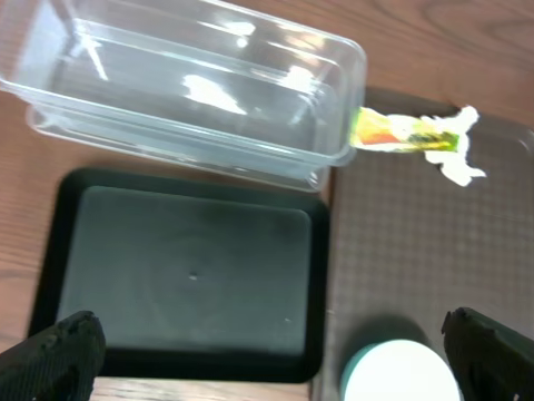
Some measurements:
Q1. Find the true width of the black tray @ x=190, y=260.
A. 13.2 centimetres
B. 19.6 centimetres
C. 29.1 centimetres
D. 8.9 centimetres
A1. B

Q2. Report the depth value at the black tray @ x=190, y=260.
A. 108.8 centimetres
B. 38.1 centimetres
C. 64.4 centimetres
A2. B

